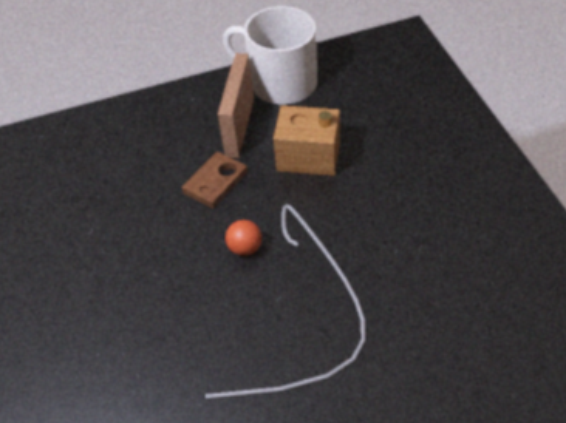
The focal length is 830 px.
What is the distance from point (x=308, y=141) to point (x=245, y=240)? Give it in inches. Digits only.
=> 5.8
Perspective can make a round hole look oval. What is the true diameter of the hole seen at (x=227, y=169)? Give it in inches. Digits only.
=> 0.9
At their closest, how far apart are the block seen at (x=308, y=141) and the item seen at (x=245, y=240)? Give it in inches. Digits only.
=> 4.1
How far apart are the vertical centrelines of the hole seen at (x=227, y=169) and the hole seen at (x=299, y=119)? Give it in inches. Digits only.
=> 3.8
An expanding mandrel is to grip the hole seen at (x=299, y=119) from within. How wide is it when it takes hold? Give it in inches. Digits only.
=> 0.9
